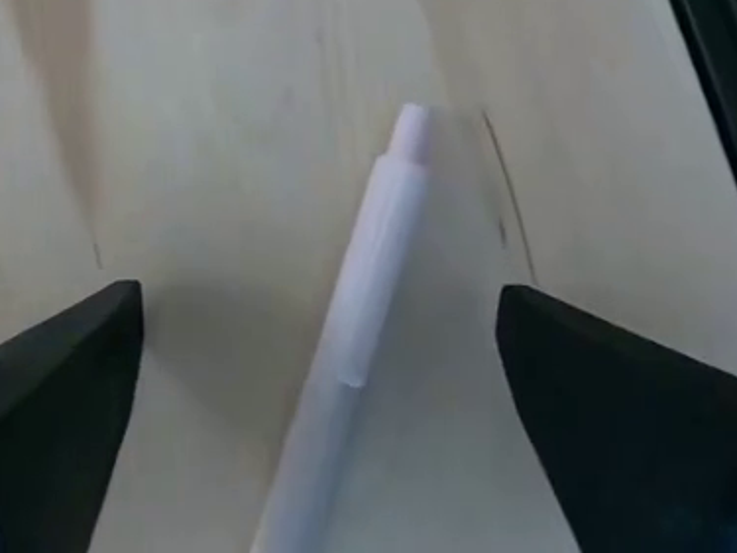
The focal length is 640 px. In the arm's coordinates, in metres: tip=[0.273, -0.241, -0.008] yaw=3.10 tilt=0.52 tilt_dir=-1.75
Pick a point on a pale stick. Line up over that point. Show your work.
Pale stick: pixel (354, 335)
Going straight down, the gripper lands at: (323, 314)
Offset right in the picture ≈ 0.006 m
Offset up in the picture ≈ -0.004 m
Picture right, in the arm's axes = (cos(yaw), sin(yaw)) = (cos(3.10), sin(3.10)) = (-0.999, 0.042)
Picture up, in the arm's axes = (-sin(yaw), cos(yaw)) = (-0.042, -0.999)
Move = offset right × picture right + offset up × picture up = 0.006 × (-0.999, 0.042) + (-0.004) × (-0.042, -0.999) = (-0.006, 0.004) m
New position = tip + move = (0.273, -0.241) + (-0.006, 0.004) = (0.267, -0.237) m
Length of the move = √((-0.006)² + 0.004²) = 0.007 m
Lined up already (within 0.02 m)? 0.007 < 0.02, so yes
